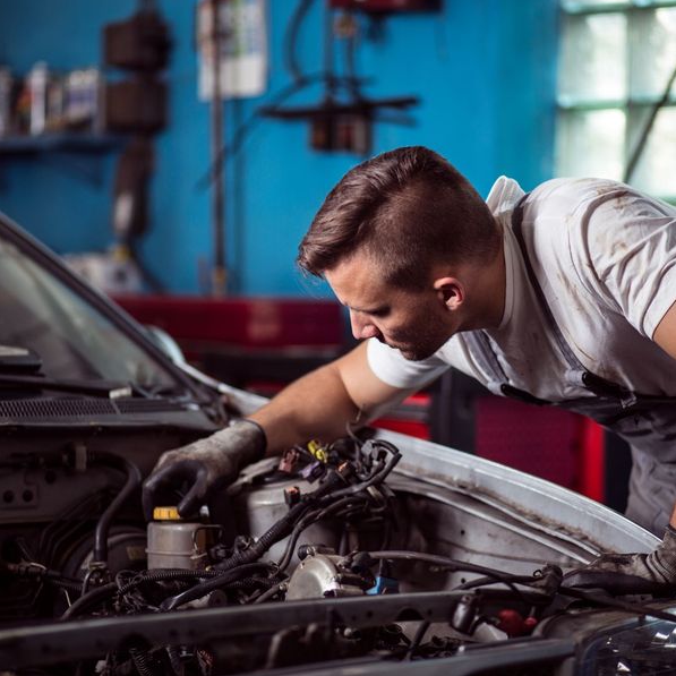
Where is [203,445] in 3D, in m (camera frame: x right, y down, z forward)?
(-0.26, 0.21, 2.19)

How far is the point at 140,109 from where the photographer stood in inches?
279

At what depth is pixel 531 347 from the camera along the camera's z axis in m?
2.12

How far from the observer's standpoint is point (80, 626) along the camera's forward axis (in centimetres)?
135

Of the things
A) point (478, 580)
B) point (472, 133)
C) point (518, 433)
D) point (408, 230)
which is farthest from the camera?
point (472, 133)

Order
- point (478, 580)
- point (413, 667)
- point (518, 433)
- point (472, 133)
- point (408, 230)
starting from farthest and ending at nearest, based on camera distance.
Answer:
point (472, 133) → point (518, 433) → point (408, 230) → point (478, 580) → point (413, 667)

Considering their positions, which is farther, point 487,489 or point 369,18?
point 369,18

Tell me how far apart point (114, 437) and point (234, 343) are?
3268mm

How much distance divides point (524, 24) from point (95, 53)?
11.5 feet

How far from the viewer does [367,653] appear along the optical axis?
154 centimetres

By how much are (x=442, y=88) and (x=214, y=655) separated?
4399mm

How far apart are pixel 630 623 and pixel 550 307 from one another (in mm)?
647

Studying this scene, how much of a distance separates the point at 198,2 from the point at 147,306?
219cm

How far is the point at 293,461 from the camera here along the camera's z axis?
7.17 feet

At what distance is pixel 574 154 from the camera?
546 cm

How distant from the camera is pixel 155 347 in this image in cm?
263

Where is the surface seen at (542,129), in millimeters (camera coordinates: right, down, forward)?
(971, -987, 5425)

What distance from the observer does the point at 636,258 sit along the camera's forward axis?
1.84 m

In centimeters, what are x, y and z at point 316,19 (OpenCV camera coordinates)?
(-12, -172, 618)

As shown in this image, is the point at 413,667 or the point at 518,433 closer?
the point at 413,667

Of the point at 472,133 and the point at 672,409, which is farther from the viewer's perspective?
the point at 472,133

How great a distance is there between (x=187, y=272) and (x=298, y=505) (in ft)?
17.3

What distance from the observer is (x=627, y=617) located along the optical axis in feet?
5.18
